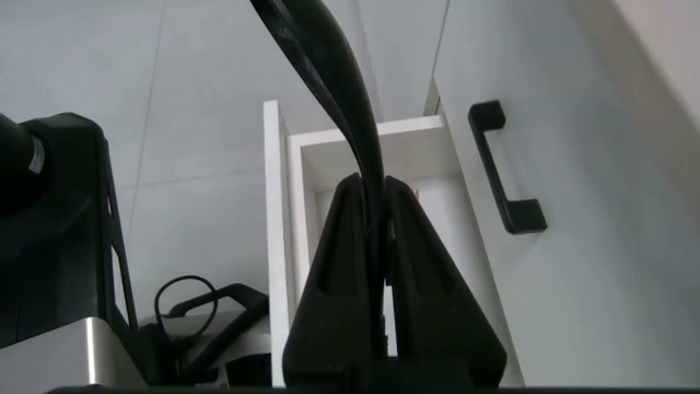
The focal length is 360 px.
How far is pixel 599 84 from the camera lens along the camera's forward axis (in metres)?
0.159

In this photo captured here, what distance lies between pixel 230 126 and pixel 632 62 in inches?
44.24

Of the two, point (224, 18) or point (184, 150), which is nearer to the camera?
point (184, 150)

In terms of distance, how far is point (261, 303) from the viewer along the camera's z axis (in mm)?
642

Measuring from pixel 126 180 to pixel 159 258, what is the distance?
314mm

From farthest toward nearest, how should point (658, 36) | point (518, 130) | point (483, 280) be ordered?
point (483, 280) → point (518, 130) → point (658, 36)

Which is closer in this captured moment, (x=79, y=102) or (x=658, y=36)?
(x=658, y=36)

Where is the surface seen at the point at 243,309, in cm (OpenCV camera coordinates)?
(-19.1, 20.5, 67.0)

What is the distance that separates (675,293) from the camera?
0.445 ft

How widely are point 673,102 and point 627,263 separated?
81mm

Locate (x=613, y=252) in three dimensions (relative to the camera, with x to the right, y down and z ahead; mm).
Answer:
(127, 25, 167)

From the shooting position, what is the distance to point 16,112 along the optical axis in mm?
1314

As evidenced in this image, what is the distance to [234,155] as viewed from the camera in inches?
42.42

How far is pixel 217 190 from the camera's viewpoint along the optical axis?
1.039m

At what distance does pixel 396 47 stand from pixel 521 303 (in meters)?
0.512

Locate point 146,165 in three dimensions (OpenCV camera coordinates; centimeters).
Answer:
(-62.9, -10.8, 112.2)

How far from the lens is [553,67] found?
19.2 centimetres

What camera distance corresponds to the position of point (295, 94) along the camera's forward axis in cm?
114.1

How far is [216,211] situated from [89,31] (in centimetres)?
107.2

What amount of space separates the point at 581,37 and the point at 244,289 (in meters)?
0.659

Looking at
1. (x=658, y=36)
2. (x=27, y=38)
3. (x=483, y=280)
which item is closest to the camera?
(x=658, y=36)

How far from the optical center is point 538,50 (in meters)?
0.204

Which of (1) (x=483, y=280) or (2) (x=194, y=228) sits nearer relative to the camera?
(1) (x=483, y=280)
